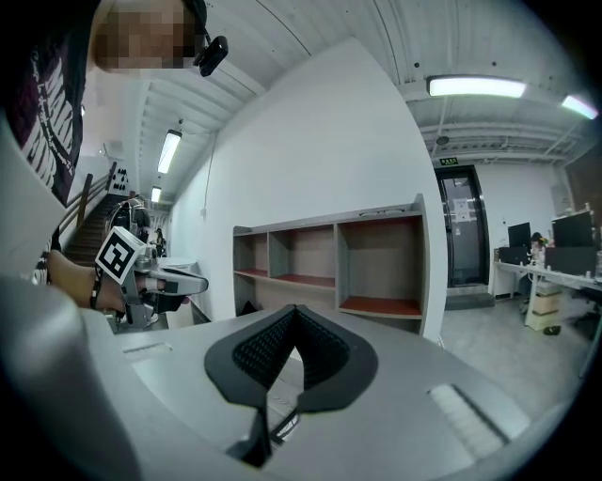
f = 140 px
Q: distance between the point at (354, 301) and the point at (315, 203) (cm)? Answer: Approx. 42.8 cm.
Q: distance between the point at (260, 270) and the point at (358, 210) (cm)? Answer: Approx. 61.2 cm.
Q: distance between the point at (370, 284) and the point at (258, 213) (cm)? Answer: Approx. 72.0 cm.
Camera distance of the point at (258, 213) (cm)? Answer: Approx. 86.1 cm.
Under 50 cm from the camera, the point at (391, 220)? Answer: Yes.
What's the camera's distance to the point at (260, 270) (cm)? Answer: Approx. 79.8 cm.
Judge whether the point at (358, 210) lies more than 21 cm away from the camera. Answer: Yes.
